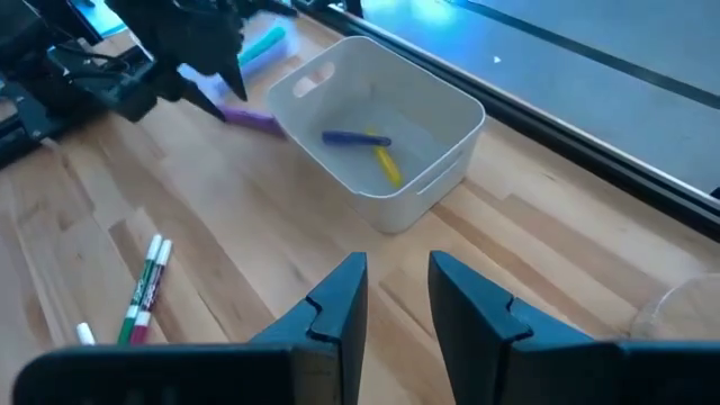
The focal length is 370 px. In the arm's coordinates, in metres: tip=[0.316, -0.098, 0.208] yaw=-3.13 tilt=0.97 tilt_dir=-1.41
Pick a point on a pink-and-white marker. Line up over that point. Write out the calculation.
Pink-and-white marker: at (138, 335)
Going straight down, the gripper lands at: (436, 380)
Gap right in the image ≈ -0.268 m
Gap up in the image ≈ 0.039 m
Image right, in the arm's axes = (cos(yaw), sin(yaw)) = (cos(-3.13), sin(-3.13)) = (-1.000, -0.012)
Image up, in the arm's axes = (-sin(yaw), cos(yaw)) = (0.012, -1.000)
Move = gap right * image right + gap up * image up = -0.268 * (-1.000, -0.012) + 0.039 * (0.012, -1.000) = (0.268, -0.036) m
New position = tip + move = (0.316, -0.098) + (0.268, -0.036) = (0.584, -0.134) m
Distance to move = sqrt(0.268^2 + (-0.036)^2) = 0.270 m
Lined up before the move (within 0.02 m)? 0.270 >= 0.02, so no
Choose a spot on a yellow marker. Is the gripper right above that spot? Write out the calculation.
Yellow marker: at (386, 161)
Going straight down, the gripper lands at: (436, 380)
Gap right in the image ≈ -0.033 m
Gap up in the image ≈ 0.213 m
Image right, in the arm's axes = (cos(yaw), sin(yaw)) = (cos(-3.13), sin(-3.13)) = (-1.000, -0.012)
Image up, in the arm's axes = (-sin(yaw), cos(yaw)) = (0.012, -1.000)
Move = gap right * image right + gap up * image up = -0.033 * (-1.000, -0.012) + 0.213 * (0.012, -1.000) = (0.036, -0.213) m
New position = tip + move = (0.316, -0.098) + (0.036, -0.213) = (0.352, -0.311) m
Distance to move = sqrt(0.036^2 + (-0.213)^2) = 0.216 m
Lined up (within 0.02 m)? 0.216 >= 0.02, so no
